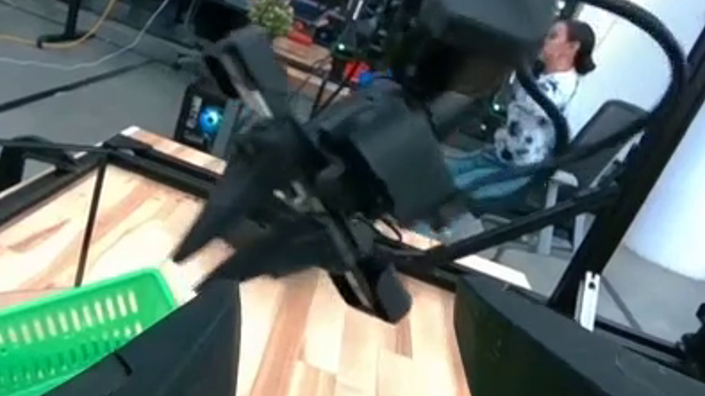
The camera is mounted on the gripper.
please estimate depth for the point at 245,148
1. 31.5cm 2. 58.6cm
1
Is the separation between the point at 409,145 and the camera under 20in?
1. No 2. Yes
2
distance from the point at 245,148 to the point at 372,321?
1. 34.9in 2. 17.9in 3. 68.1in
2
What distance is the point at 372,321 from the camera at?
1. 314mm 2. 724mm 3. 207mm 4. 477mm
2
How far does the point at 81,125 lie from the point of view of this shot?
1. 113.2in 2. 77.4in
1
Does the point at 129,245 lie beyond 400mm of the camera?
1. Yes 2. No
1
